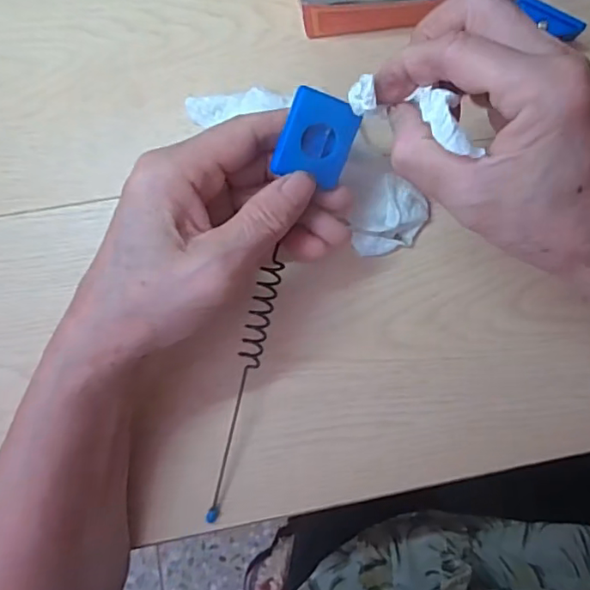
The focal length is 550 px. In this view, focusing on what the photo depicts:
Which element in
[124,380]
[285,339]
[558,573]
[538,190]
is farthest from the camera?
[558,573]

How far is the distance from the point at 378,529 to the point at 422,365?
17.7 cm

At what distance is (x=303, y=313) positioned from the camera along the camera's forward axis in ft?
1.071

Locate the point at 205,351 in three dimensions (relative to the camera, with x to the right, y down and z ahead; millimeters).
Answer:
(-46, 31, 333)

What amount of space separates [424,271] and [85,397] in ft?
0.598

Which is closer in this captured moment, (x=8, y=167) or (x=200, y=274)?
(x=200, y=274)

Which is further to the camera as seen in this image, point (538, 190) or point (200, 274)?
point (200, 274)

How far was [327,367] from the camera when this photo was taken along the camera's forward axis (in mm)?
326

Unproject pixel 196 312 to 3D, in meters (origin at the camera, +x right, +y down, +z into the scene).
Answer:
(-0.040, 0.006, 0.257)

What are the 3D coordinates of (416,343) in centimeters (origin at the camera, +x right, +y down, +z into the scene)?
(7.4, 2.8, 32.0)

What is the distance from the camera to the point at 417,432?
32.2 cm

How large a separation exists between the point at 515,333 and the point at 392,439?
0.315ft

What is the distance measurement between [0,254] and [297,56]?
0.663ft

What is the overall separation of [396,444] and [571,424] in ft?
0.344

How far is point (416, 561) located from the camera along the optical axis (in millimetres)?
410

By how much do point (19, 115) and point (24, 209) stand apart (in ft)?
0.190

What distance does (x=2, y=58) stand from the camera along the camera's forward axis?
1.168ft

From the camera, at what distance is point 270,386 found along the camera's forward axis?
32.8cm

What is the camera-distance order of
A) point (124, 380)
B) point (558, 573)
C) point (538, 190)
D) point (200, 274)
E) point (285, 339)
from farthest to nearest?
point (558, 573)
point (285, 339)
point (124, 380)
point (200, 274)
point (538, 190)

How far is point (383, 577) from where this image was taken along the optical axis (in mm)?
413

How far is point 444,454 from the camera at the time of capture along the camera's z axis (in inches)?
12.63

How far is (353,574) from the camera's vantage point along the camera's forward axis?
1.390 feet

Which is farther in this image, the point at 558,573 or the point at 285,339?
the point at 558,573
